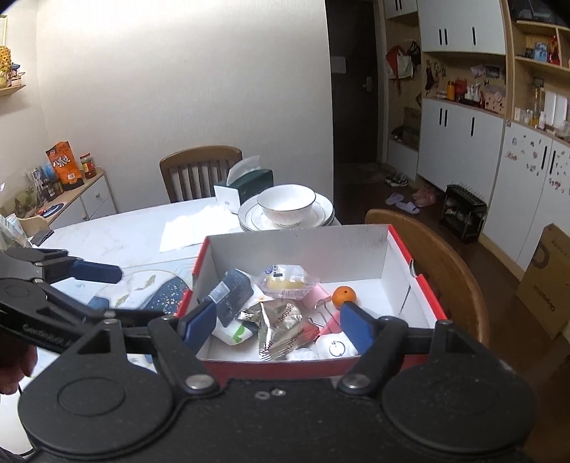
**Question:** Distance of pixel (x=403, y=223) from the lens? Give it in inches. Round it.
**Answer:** roughly 21 in

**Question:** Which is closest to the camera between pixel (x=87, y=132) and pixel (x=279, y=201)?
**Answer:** pixel (x=279, y=201)

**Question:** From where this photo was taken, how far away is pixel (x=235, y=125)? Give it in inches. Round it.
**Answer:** roughly 49 in

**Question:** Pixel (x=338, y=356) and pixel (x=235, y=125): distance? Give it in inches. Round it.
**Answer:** roughly 49 in

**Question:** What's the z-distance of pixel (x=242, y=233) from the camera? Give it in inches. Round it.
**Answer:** roughly 15 in

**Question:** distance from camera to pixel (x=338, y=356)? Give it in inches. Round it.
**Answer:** roughly 11 in

